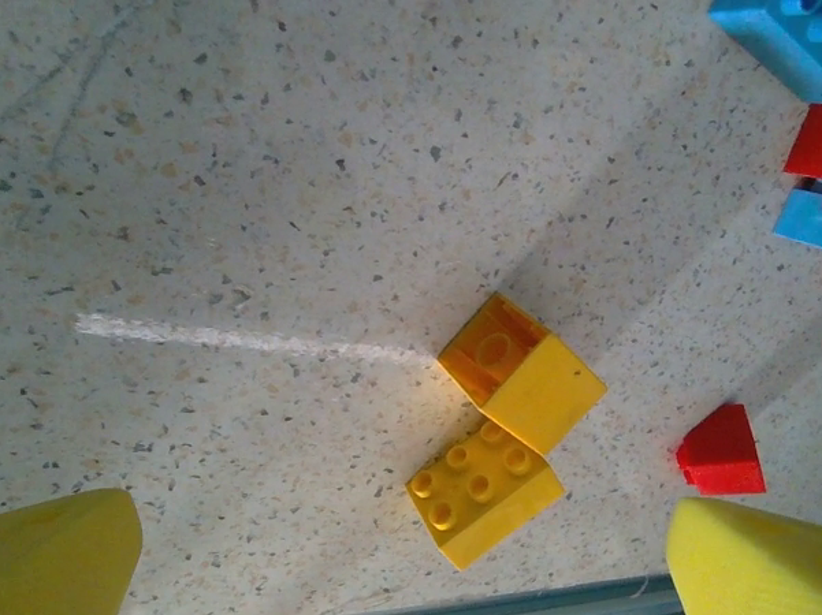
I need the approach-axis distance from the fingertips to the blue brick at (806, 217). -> About 13.8 cm along the axis.
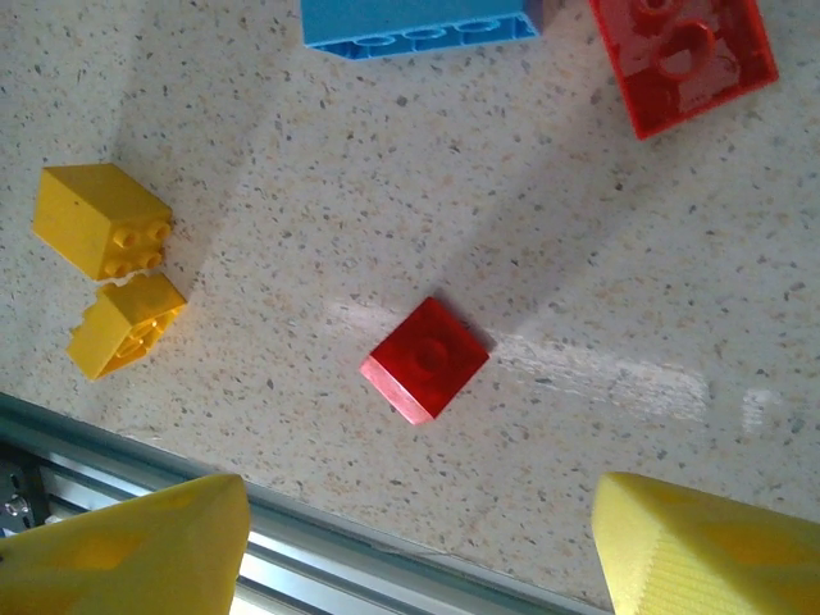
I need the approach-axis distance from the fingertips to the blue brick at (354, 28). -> About 9.0 cm along the axis.
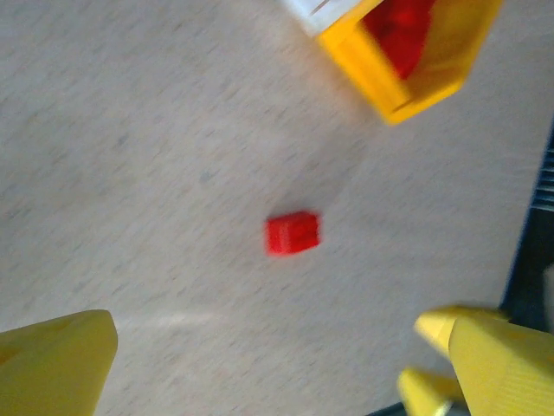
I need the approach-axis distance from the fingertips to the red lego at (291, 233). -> About 18.5 cm along the axis.
